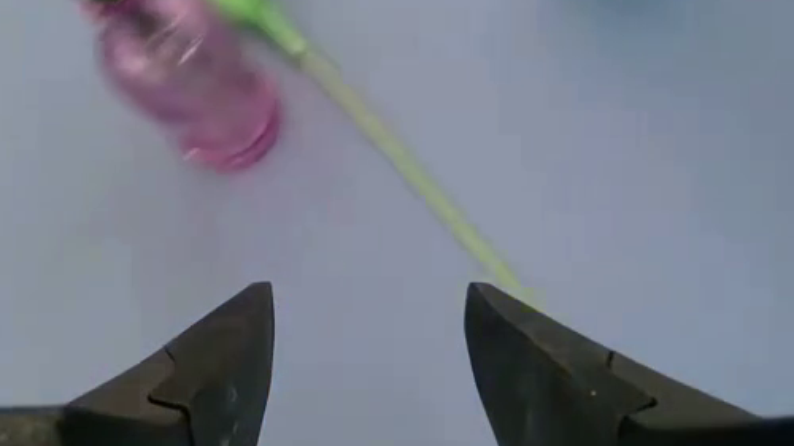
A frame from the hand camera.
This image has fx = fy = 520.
what in-plane offset gets the end effector aligned with the pink vase near (192,83) in the wrist cam view
In centimeters, please. Format: JSON Use signs: + is right and down. Answer: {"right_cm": -6.9, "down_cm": -3.2}
Question for the scene: gripper goes 5.8 centimetres ahead in its facing direction — is the pink vase near (192,83) still beyond it? Format: JSON Answer: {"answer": true}
